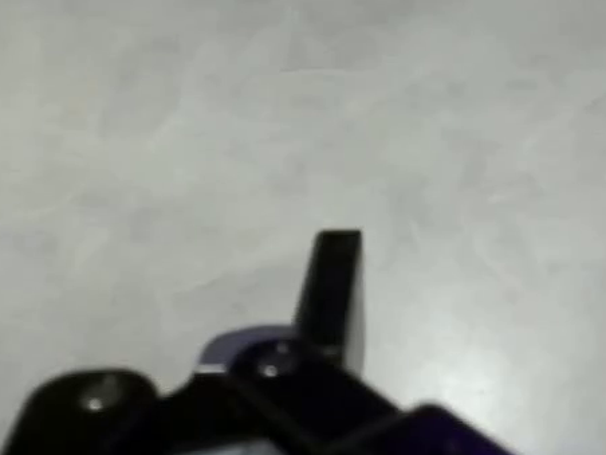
Question: Estimate the true distance between the spot at pixel (x=93, y=238) and the spot at pixel (x=145, y=345). Answer in cm. Tell me briefly.
Answer: Just about 5.5 cm.

Question: Find the depth of the spot at pixel (x=216, y=304). Answer in cm. Tell me briefly.
Answer: Estimated at 46.1 cm.

Question: Tell me if the spot at pixel (x=439, y=65) is nearer to the camera than 90 cm. (Y/N)
Answer: Y

